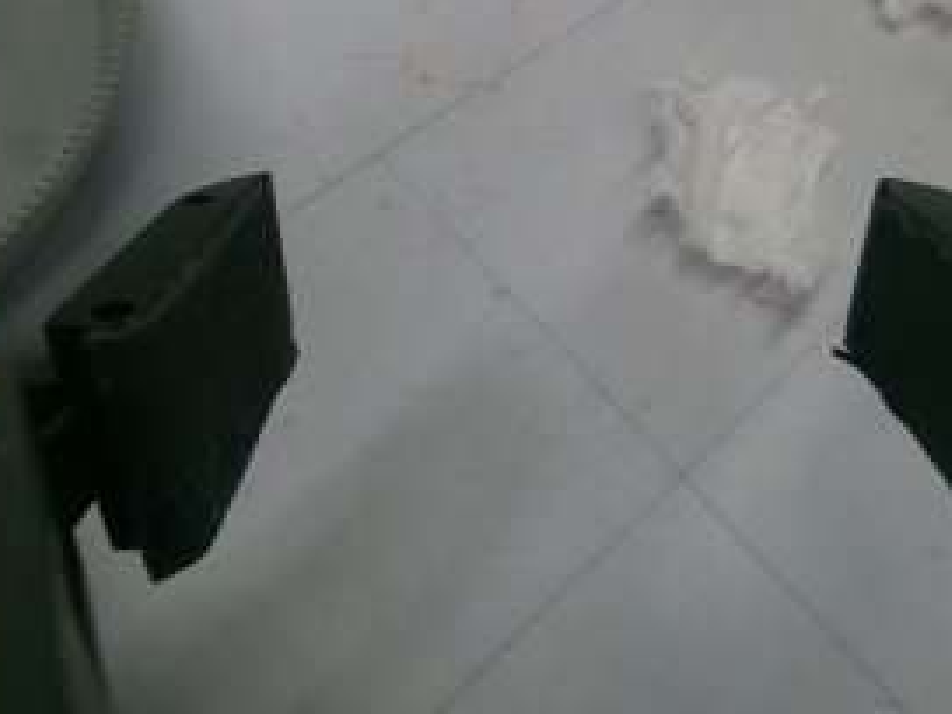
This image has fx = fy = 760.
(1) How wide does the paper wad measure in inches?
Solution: Side to side, the width of the paper wad is about 1.4 inches.
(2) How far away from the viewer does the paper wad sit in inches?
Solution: The paper wad is at a depth of 6.5 inches.
